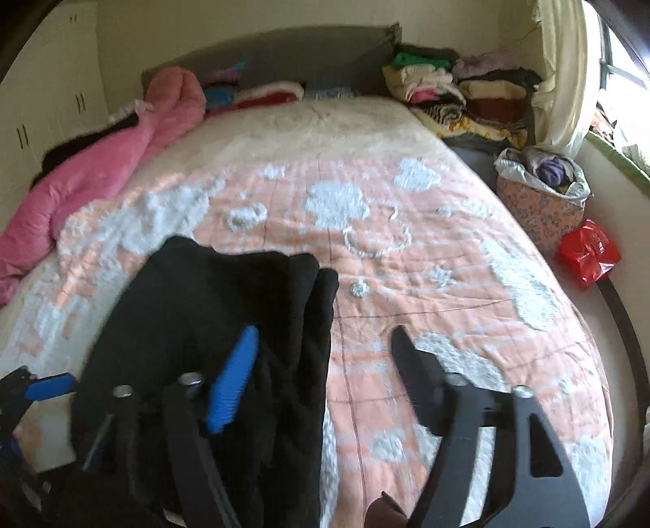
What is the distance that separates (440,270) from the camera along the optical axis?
0.817ft

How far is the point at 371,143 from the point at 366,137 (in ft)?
0.19

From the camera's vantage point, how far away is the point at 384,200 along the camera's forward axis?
14.13 inches

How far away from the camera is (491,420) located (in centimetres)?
5.5

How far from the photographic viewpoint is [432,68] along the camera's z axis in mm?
952

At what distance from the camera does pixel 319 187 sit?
15.83 inches

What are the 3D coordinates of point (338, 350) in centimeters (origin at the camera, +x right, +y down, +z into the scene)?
(1.2, 6.8, 19.3)

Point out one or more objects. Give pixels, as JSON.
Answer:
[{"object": "floral basket", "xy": [540, 203]}, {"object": "red bag", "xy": [588, 251]}, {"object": "pink quilt", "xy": [101, 170]}]

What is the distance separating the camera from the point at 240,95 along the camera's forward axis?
1.33 meters

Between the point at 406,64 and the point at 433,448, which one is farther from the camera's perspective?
the point at 406,64

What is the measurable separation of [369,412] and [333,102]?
1397mm

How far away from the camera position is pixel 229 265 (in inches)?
8.00

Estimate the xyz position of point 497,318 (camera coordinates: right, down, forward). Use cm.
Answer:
(17.1, 5.0, 19.7)

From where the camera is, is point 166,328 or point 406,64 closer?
point 166,328

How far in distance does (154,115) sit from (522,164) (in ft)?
5.91

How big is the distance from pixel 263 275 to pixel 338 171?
0.34 metres

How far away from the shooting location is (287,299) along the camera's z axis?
0.543 feet

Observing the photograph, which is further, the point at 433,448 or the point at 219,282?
the point at 219,282
